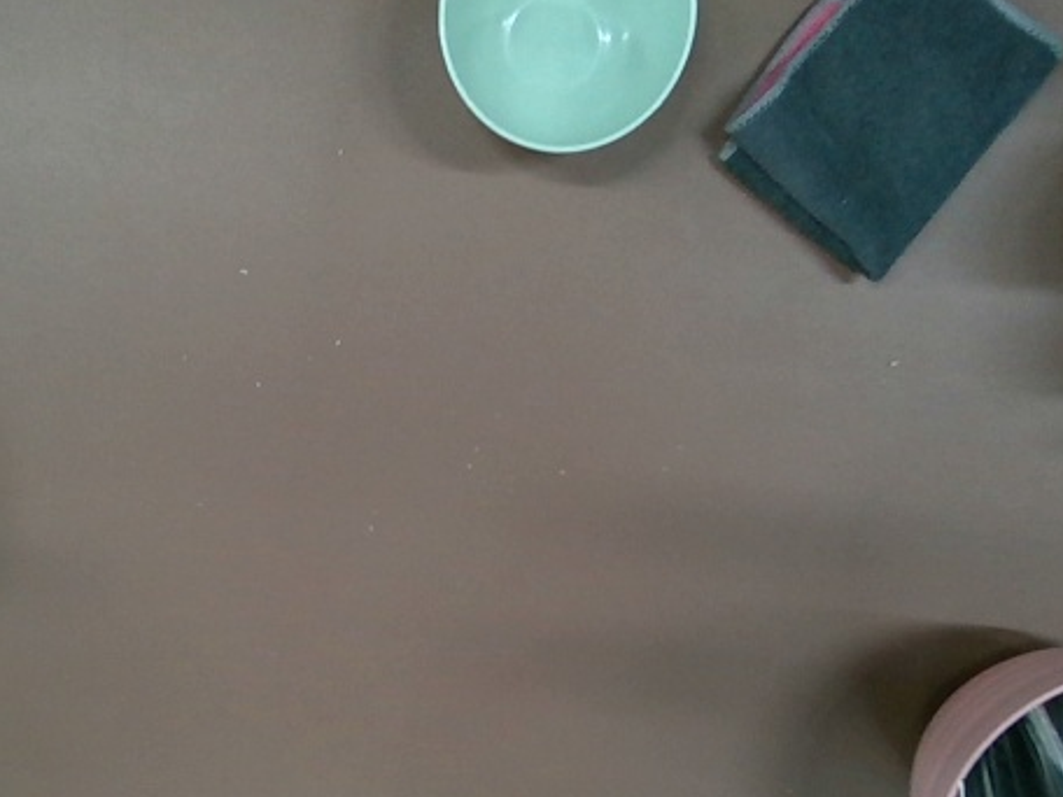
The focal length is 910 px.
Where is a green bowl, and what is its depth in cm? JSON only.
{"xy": [565, 50], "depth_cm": 46.2}
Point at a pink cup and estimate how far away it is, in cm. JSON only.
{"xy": [1024, 681], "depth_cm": 48.5}
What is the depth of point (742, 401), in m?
0.517
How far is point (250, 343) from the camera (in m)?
0.514
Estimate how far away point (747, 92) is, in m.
0.472
